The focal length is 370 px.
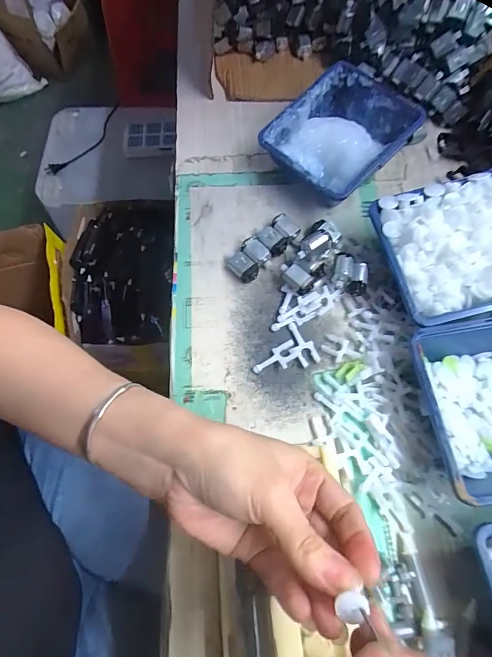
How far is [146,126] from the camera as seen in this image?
0.898 meters

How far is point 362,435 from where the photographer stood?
28.7 cm

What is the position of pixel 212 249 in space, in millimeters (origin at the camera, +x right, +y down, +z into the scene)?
(-32, -76, 356)

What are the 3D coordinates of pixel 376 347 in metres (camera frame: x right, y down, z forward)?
(0.108, 0.016, 0.305)

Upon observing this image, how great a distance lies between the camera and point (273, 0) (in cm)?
43.1

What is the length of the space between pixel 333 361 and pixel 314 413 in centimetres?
4.7

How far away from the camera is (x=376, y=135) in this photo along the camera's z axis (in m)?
0.385

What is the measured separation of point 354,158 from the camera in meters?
0.364

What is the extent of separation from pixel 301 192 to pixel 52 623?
434 millimetres

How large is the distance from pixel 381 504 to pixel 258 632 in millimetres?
116

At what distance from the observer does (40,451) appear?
12.45 inches

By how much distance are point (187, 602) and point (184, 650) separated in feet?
0.085

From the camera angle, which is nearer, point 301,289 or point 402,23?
point 301,289

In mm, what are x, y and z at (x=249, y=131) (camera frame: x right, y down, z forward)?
(4, -221, 412)

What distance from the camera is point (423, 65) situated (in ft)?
1.308

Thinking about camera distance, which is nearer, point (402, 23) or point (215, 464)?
point (215, 464)

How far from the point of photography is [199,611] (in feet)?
0.832

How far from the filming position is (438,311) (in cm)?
28.8

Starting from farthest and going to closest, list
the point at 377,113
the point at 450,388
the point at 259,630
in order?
the point at 377,113 → the point at 450,388 → the point at 259,630

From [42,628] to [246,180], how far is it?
0.428 meters

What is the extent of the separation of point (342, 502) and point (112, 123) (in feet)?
3.276

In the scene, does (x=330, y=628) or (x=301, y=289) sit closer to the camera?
(x=330, y=628)

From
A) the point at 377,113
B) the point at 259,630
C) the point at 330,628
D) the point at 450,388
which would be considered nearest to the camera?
the point at 330,628
